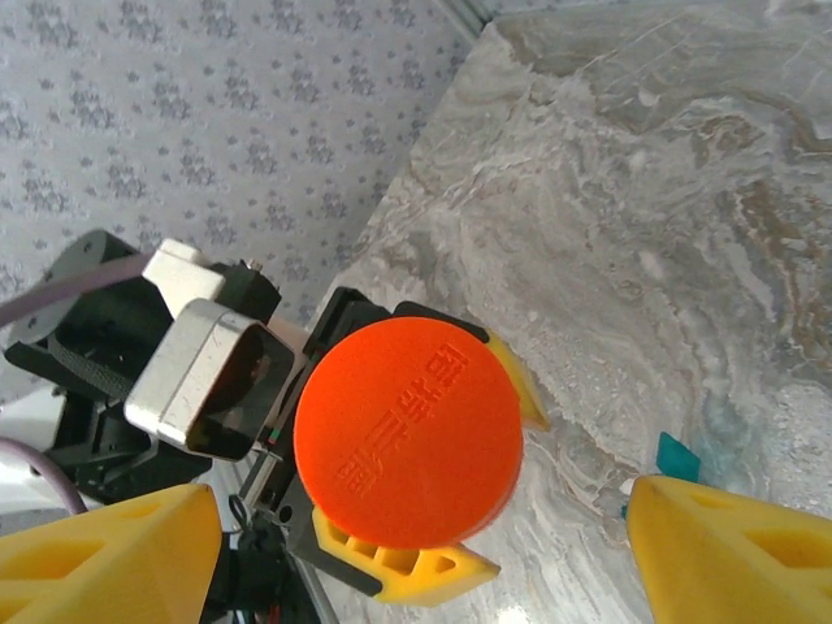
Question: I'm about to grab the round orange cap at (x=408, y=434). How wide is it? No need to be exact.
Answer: 48mm

